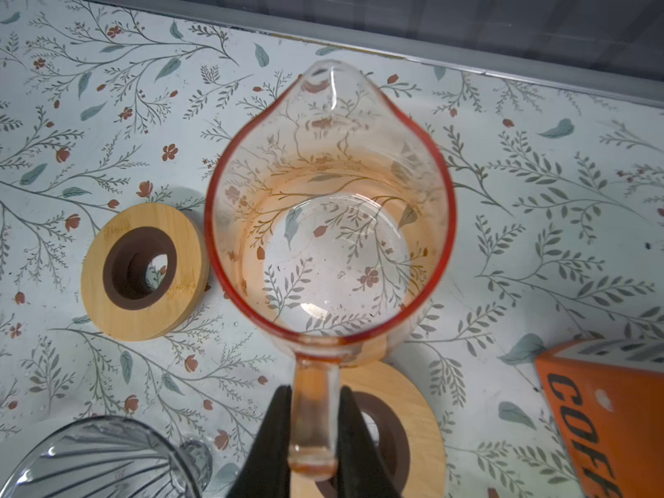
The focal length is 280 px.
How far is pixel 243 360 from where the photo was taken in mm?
210

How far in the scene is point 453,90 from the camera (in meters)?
0.25

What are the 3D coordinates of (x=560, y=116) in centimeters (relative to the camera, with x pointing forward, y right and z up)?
(23.7, 18.6, 10.1)

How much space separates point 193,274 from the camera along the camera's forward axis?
0.654 feet

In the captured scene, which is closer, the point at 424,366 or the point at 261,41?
the point at 424,366

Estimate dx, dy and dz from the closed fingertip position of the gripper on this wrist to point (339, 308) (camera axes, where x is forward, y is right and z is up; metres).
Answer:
(0.117, 0.011, 0.006)

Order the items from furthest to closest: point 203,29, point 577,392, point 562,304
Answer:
point 203,29
point 562,304
point 577,392

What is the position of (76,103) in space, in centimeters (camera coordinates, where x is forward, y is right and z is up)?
(27.7, -27.1, 14.5)

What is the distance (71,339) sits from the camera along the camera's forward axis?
0.729ft

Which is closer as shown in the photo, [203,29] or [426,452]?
[426,452]

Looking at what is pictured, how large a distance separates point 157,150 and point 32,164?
0.452 ft

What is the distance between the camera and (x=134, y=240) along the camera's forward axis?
0.21 meters

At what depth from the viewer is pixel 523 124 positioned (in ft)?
0.78

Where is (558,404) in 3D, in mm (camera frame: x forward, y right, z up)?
(181, 139, -89)

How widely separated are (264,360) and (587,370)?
19.5 cm

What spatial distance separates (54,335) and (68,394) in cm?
4.8

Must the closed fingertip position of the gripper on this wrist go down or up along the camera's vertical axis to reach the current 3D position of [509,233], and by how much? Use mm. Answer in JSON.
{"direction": "up", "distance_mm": 60}

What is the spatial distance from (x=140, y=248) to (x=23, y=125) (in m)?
0.22

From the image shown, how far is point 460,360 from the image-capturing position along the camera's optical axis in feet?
0.66

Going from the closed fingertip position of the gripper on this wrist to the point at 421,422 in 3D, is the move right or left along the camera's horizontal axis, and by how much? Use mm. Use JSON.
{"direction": "right", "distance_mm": 59}

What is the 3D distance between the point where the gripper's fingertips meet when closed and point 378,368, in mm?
94

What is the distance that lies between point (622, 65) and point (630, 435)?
0.29 metres

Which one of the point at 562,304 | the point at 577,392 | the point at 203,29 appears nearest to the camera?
the point at 577,392

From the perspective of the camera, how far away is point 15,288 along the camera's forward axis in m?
0.24

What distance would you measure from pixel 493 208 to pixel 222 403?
0.813ft

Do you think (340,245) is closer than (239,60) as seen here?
Yes

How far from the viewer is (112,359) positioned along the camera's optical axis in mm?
216
